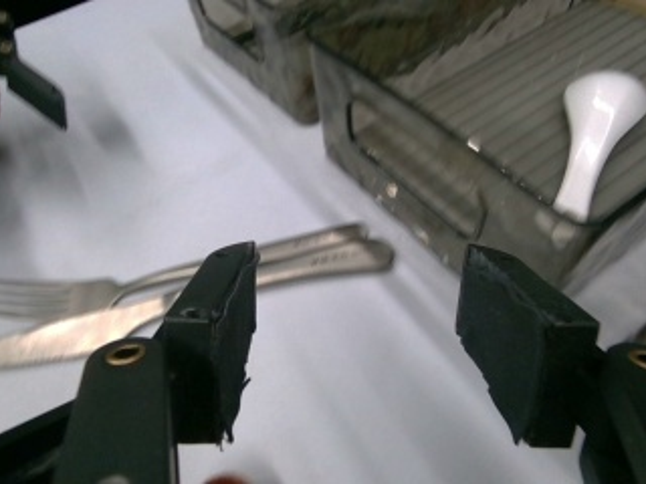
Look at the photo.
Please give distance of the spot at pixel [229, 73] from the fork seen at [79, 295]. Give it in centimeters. Roughly 19.4 centimeters.
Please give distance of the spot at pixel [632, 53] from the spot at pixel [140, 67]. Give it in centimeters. Roughly 35.3 centimeters.
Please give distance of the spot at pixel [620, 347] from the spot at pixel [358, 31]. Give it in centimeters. Roughly 21.8 centimeters.
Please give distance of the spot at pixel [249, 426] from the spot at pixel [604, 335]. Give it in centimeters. Roughly 15.2 centimeters.
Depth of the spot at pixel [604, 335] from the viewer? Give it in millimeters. Roughly 183 millimeters.
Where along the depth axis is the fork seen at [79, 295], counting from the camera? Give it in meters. Roughly 0.224 meters.
